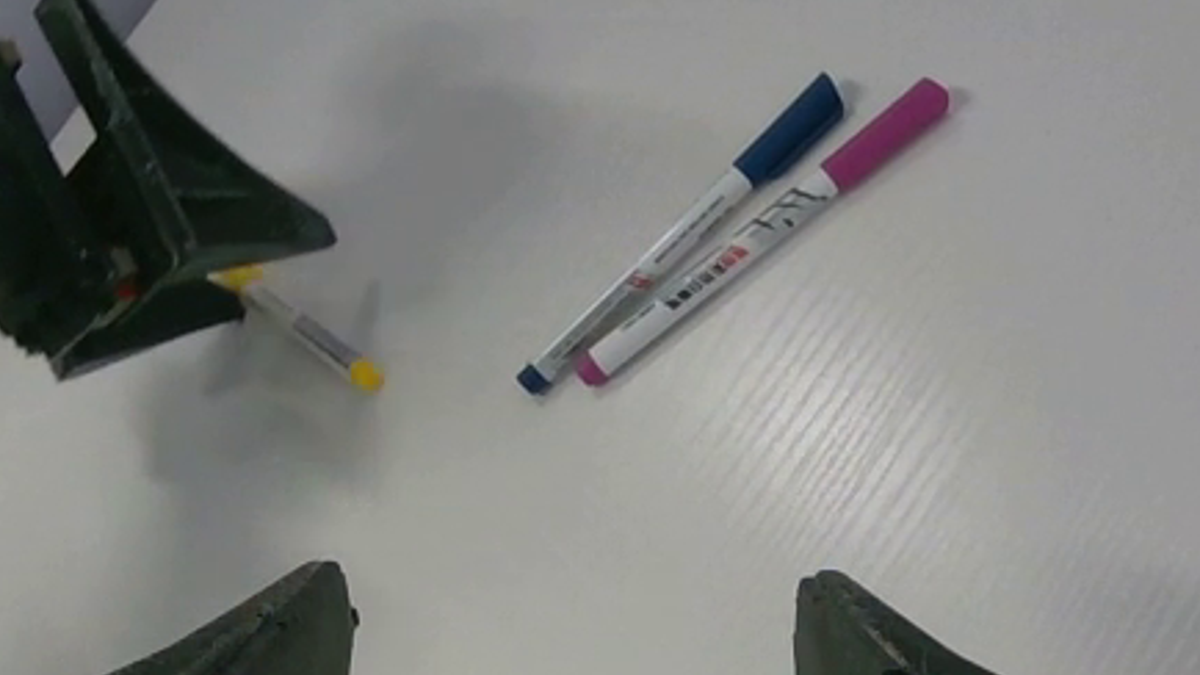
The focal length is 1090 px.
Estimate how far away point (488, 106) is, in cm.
44.7
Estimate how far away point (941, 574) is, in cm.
27.2
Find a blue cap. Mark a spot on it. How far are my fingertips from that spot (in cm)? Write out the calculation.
Where the fingertips would meet: pixel (593, 577), depth ~ 14.9 cm
Blue cap: pixel (819, 109), depth ~ 34.7 cm
Forward = object depth - fingertip depth = 34.7 - 14.9 = 19.8 cm
Right of the fingertips ~ 6.8 cm
Down from the fingertips ~ -12.7 cm
Straight-line distance = sqrt(forward**2 + right**2 + down**2) = sqrt(19.8**2 + 6.8**2 + (-12.7)**2) = 24.5 cm
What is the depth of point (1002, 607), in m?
0.261
